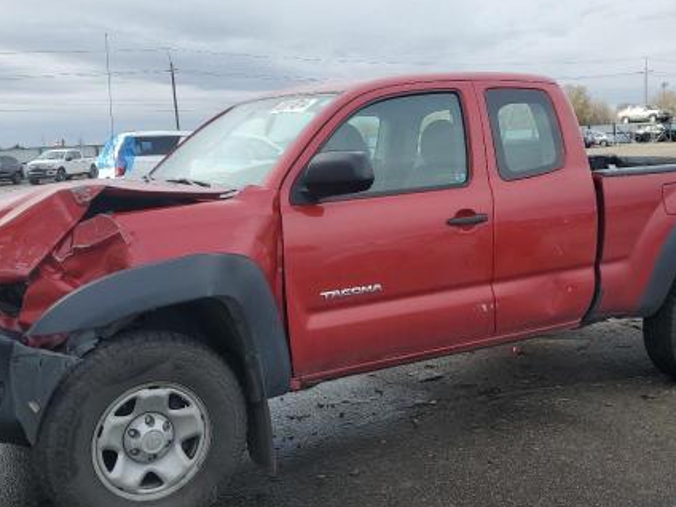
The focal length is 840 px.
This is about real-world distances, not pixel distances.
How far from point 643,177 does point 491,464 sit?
1.92 m

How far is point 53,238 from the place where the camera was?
3.21 meters

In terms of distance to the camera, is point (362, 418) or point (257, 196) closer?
point (257, 196)

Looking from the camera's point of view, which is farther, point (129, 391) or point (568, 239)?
point (568, 239)

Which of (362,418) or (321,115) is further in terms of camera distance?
(362,418)

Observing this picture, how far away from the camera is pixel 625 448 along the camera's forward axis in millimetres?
4294

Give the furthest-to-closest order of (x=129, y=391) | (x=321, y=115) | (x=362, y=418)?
1. (x=362, y=418)
2. (x=321, y=115)
3. (x=129, y=391)

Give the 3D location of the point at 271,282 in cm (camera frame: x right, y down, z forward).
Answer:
(-29, 13, 365)

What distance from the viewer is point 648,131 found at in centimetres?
7105

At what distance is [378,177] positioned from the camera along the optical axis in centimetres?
410

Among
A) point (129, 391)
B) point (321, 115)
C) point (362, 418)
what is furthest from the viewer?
point (362, 418)

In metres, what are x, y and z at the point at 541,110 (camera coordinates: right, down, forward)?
(1.13, -0.79, 4.72)

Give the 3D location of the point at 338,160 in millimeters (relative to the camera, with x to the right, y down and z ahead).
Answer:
(4, -400, 3644)

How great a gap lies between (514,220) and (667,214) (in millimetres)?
1199

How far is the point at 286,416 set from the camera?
5055 mm

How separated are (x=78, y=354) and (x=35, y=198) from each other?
0.63 meters

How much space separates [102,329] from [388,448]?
1.77m

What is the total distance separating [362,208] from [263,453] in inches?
47.2

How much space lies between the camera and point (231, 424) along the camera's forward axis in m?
3.54

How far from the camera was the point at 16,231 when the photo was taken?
3.22m

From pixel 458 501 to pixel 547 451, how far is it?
2.55ft

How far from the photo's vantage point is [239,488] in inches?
157

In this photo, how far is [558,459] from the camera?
13.7ft
